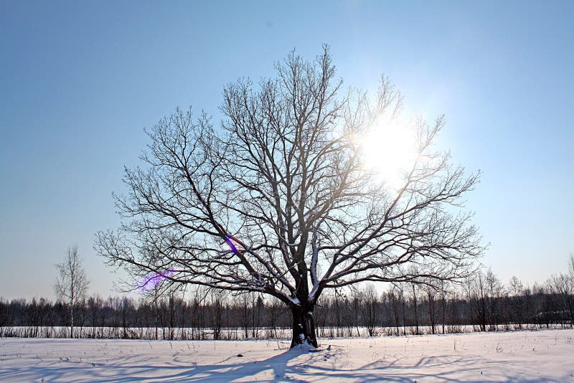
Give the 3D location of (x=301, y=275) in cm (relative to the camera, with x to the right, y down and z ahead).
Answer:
(67, 384, 1612)

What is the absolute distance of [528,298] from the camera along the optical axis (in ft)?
210

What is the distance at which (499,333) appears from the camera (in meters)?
30.4

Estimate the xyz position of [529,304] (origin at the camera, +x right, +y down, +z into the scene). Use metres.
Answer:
(46.14, 21.47, 67.25)

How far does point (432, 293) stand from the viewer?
17.0 meters

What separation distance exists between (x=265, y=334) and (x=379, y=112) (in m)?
32.0

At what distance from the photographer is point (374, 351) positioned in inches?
616

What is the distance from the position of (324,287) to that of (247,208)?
504 centimetres

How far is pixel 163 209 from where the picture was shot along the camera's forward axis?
15.2m

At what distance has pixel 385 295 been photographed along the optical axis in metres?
48.9

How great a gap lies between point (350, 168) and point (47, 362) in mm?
13375

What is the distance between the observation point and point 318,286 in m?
15.9

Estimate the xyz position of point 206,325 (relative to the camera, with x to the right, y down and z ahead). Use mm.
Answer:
(-13671, 22990, 60500)

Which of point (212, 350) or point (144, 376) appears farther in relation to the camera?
point (212, 350)

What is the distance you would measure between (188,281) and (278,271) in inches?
151

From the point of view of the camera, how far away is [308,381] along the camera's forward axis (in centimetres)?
874

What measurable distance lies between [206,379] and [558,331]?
112 feet

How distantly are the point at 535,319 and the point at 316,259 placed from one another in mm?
54541

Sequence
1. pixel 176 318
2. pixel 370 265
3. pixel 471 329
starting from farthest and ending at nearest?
1. pixel 176 318
2. pixel 471 329
3. pixel 370 265

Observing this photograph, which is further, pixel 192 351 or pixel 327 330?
pixel 327 330

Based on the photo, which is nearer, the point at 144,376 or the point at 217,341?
the point at 144,376

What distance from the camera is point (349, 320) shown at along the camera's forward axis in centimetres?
4834

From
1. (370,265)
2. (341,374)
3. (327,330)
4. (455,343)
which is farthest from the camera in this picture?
(327,330)
